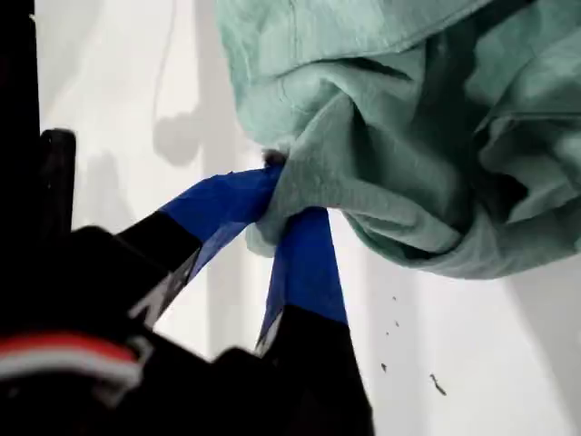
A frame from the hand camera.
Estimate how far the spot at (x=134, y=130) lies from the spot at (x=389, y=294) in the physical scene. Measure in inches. 14.7 in
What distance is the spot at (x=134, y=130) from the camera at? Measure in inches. 20.8 in
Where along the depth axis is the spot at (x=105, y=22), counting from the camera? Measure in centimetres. 56.0 cm
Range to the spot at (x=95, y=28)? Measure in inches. 22.7 in
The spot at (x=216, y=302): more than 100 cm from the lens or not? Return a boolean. false
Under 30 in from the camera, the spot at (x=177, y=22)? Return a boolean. true
